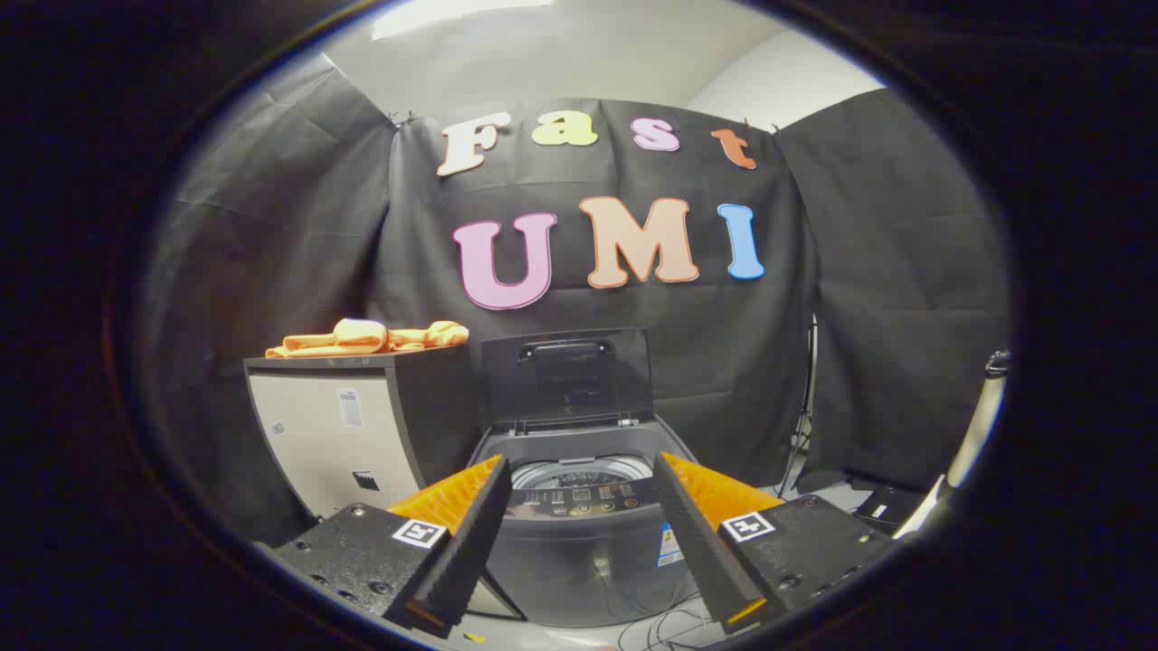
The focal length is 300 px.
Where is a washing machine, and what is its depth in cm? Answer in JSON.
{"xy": [584, 428], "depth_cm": 62.0}
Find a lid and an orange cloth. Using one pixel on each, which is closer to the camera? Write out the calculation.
Lid: at (564, 376), depth ≈ 62.9 cm
Orange cloth: at (359, 337), depth ≈ 33.2 cm
Compare the depths: 33.2 < 62.9
Closer to the camera: orange cloth
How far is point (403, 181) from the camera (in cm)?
69.0
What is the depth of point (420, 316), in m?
0.75
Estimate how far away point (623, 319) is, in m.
0.77
